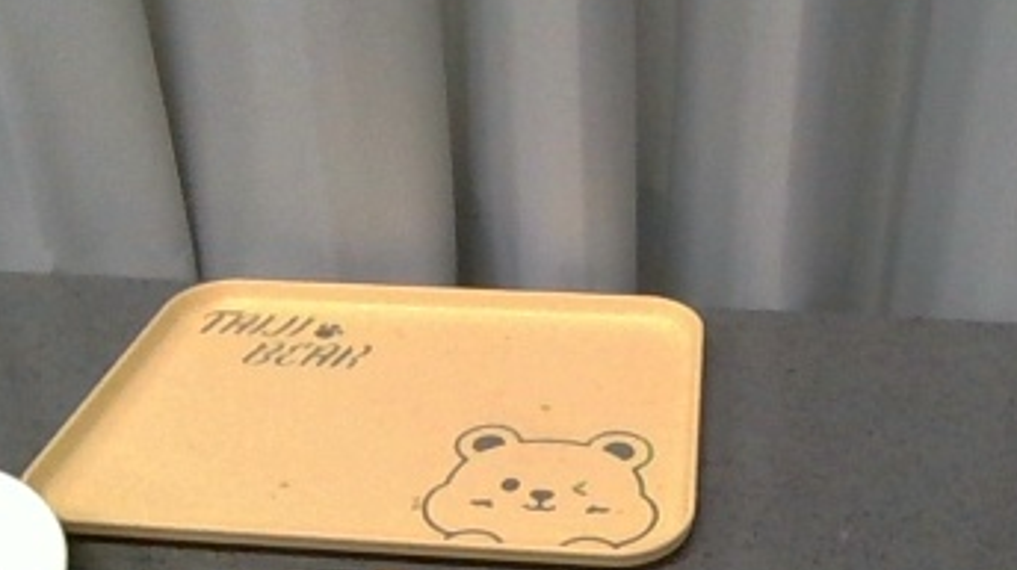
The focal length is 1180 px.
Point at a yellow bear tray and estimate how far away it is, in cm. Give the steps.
Pixel: (427, 420)
Opposite edges: (85, 400), (696, 436)
Span in the image = sqrt((696 - 85)^2 + (436 - 400)^2) = 612 px
True span ≈ 31.5 cm
Depth = focal length * true span / span in the image = 1180 * 31.5 / 612 = 60.7 cm
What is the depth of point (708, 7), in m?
0.649
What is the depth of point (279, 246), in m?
0.714
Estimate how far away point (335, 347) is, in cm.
67.0
